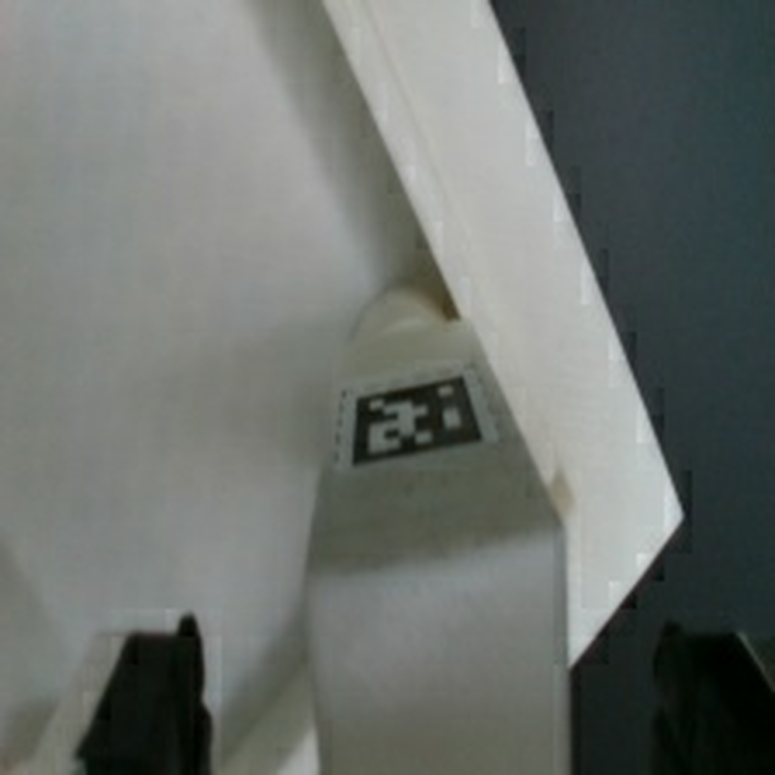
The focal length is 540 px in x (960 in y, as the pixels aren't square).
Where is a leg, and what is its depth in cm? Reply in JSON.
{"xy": [434, 520], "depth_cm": 6.8}
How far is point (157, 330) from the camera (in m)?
0.142
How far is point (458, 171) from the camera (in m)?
0.115
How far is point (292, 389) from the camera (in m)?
0.145
